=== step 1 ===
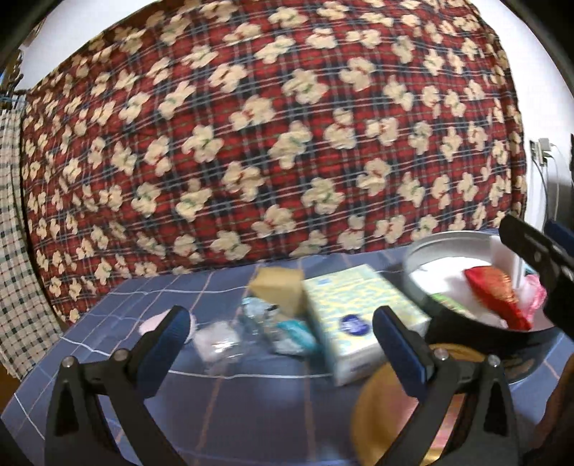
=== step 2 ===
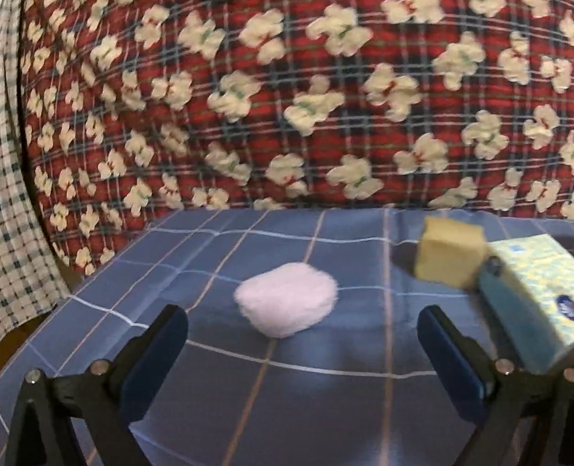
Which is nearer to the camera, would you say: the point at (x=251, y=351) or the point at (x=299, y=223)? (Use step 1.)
Closer: the point at (x=251, y=351)
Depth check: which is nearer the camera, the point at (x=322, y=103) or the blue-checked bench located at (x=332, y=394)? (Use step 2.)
That's the blue-checked bench located at (x=332, y=394).
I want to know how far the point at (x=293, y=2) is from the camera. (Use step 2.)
261mm or so.
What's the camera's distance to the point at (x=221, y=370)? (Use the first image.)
Maybe 202mm.
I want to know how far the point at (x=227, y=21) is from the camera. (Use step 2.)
Looks like 289mm.
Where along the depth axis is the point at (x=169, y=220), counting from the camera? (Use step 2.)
Depth: 454mm.
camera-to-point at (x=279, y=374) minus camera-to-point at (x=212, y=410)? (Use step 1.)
By about 39mm.
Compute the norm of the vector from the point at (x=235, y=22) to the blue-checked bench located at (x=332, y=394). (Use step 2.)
Approximately 422mm.
